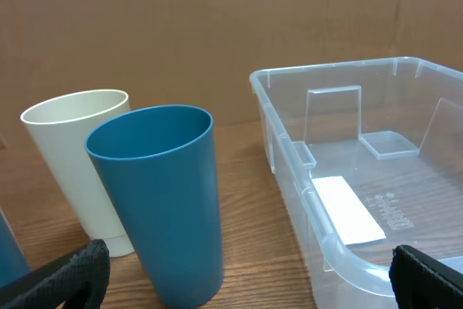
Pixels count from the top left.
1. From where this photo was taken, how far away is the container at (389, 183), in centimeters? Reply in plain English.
The distance from the camera to the container at (389, 183) is 40.0 cm.
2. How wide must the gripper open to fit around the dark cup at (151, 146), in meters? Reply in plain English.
The physical width of the dark cup at (151, 146) comes out to 0.074 m.
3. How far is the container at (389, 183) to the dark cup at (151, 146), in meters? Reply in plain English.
The segment joining the container at (389, 183) and the dark cup at (151, 146) has a length of 0.320 m.
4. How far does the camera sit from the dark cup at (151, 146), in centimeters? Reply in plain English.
The distance from the camera to the dark cup at (151, 146) is 25.4 cm.
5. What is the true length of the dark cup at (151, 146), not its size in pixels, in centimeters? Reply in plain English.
The length of the dark cup at (151, 146) is about 17.4 cm.
